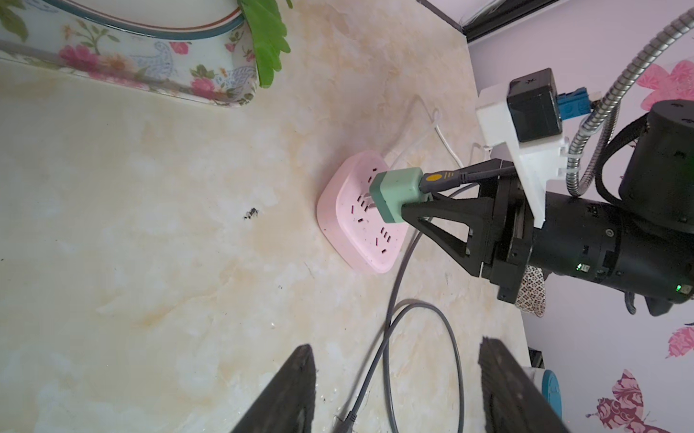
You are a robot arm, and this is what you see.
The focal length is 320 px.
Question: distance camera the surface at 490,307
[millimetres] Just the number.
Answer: 559

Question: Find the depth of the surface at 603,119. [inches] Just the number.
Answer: 6.2

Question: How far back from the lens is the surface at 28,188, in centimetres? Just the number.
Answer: 18.0

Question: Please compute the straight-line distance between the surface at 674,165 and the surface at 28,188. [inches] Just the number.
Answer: 13.4

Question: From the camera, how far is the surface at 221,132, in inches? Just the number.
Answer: 9.7

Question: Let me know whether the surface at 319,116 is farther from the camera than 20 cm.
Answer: Yes.

